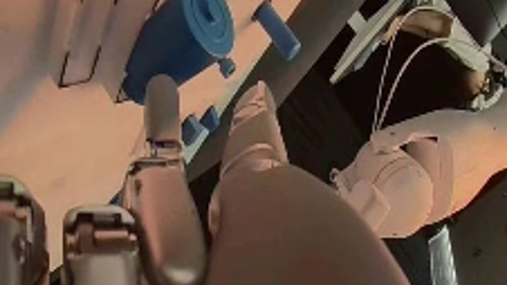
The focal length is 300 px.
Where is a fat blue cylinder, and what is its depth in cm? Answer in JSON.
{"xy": [191, 28], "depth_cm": 11.4}
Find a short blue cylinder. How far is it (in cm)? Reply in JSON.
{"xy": [268, 16], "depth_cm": 22.5}
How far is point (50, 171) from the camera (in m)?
0.19
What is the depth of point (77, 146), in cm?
19.7
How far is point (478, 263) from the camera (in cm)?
184.6
